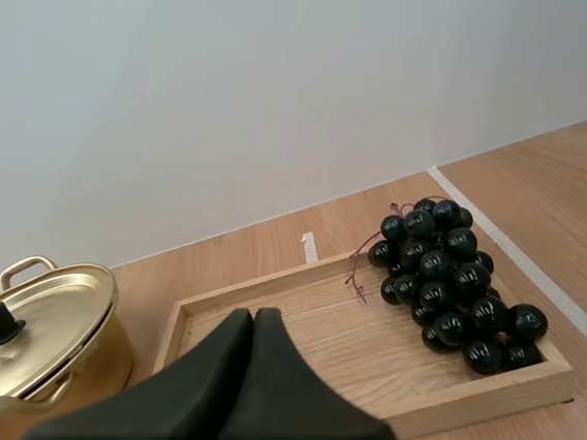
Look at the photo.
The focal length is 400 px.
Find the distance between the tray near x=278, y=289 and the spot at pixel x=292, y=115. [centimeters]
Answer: Just about 20 cm.
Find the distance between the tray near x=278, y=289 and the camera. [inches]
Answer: Approximately 14 in.
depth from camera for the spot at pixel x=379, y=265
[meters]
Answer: Somewhere near 0.32 m.
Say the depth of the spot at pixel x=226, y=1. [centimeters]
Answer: Roughly 38 cm from the viewpoint.
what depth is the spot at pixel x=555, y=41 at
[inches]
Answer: It's roughly 17 in from the lens.
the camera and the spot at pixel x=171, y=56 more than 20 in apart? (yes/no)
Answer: no
